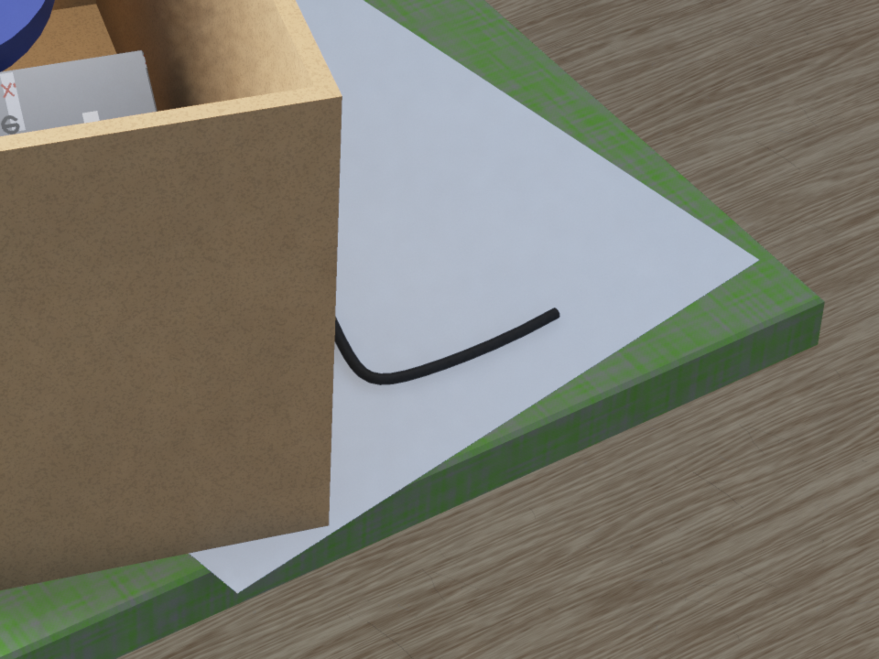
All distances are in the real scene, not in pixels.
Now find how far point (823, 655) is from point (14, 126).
about 1.26 metres

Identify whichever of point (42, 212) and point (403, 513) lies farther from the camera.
point (403, 513)

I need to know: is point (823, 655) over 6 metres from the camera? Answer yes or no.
no

